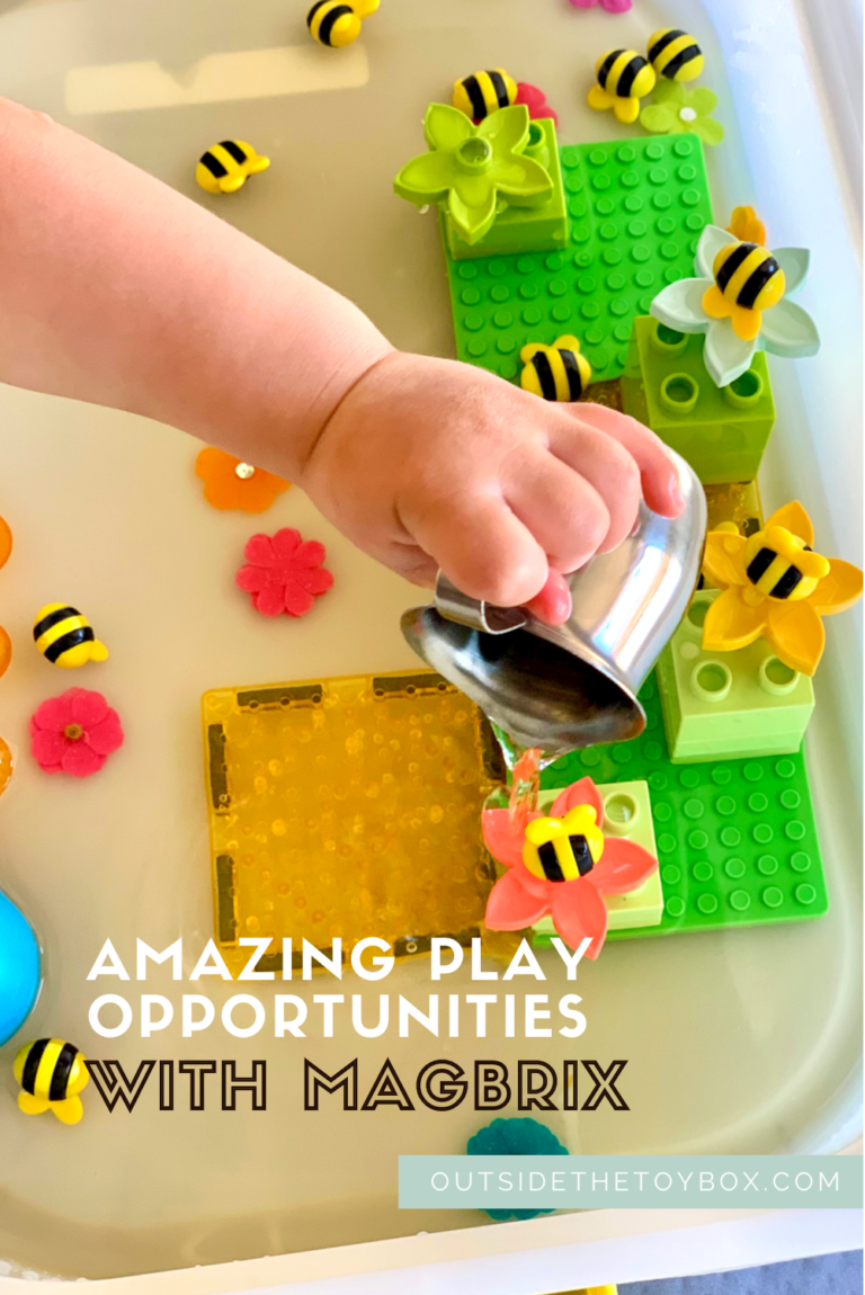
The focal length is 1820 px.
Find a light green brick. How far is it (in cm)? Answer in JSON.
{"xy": [630, 828], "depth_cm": 45.1}
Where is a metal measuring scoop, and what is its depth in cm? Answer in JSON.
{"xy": [578, 650], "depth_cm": 36.1}
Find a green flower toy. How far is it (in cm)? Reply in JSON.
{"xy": [475, 169], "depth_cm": 49.1}
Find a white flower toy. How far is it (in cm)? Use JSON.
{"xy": [741, 303], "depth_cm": 45.6}
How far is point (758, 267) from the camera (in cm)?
45.3
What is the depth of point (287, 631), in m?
0.504
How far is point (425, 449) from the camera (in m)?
0.373
